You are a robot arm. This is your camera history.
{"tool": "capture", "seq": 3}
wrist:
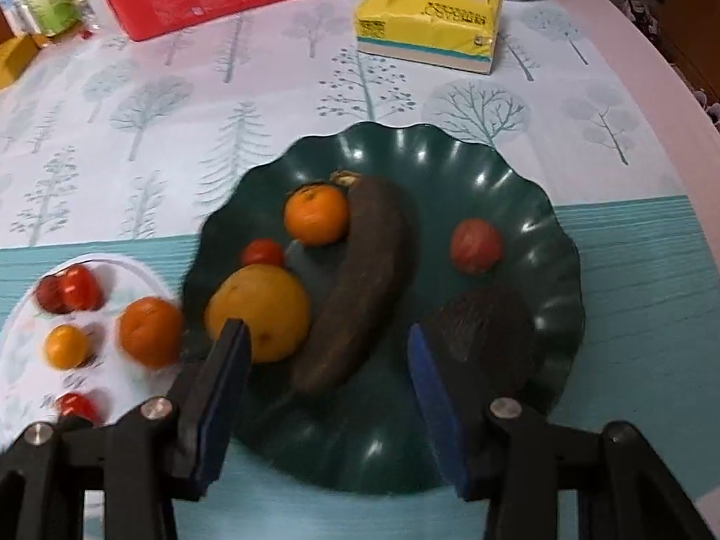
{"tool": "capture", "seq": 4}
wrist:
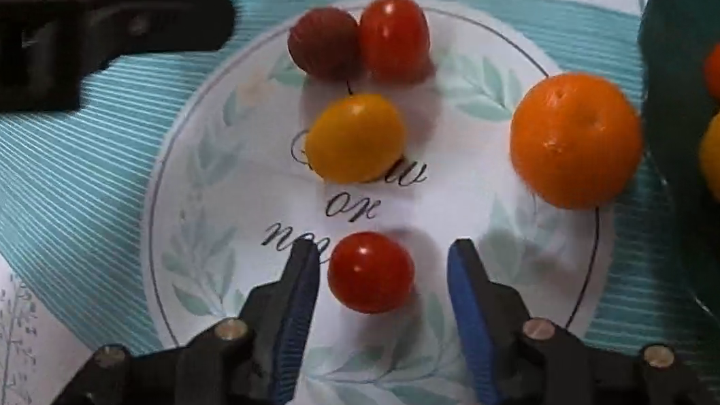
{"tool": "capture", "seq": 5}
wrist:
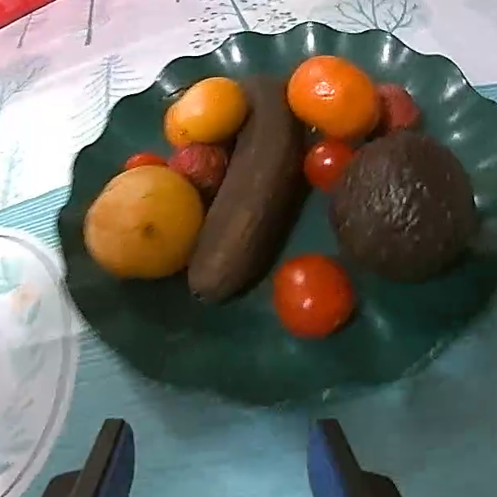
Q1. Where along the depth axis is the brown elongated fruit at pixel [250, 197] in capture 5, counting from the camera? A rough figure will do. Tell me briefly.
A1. 210 mm from the camera.

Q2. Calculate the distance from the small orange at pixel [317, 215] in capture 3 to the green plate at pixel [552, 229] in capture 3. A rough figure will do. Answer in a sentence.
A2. That's roughly 146 mm.

